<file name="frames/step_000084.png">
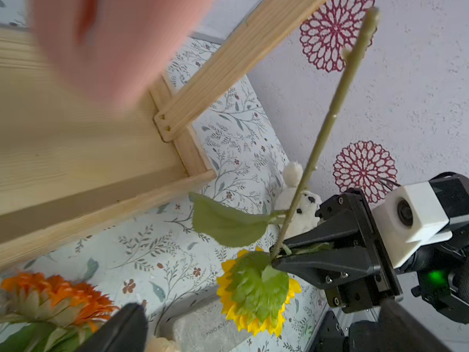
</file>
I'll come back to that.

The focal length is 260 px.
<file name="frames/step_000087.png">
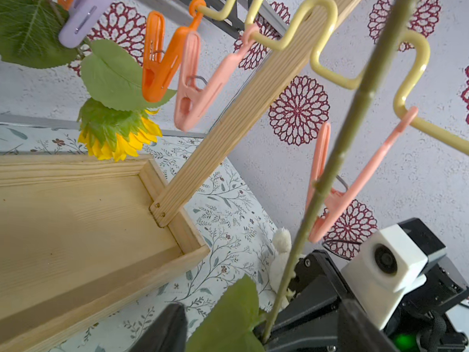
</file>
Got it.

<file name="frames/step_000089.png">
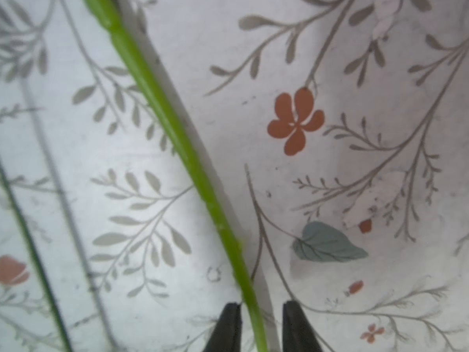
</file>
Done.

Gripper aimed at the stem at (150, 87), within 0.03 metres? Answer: No.
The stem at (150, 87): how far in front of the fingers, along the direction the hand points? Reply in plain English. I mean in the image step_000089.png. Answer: The stem at (150, 87) is 0.012 metres ahead.
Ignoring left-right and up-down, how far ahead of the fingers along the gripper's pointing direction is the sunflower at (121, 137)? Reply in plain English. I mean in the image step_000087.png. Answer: Approx. 0.200 metres.
